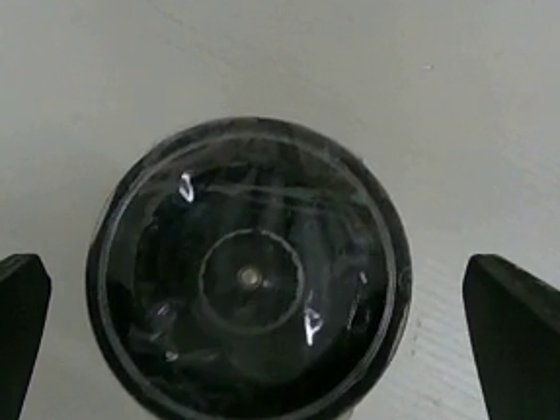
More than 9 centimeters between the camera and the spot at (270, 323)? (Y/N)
Y

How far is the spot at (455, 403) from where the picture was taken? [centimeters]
about 26.9 centimeters

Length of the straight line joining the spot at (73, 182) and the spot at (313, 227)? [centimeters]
about 16.1 centimeters

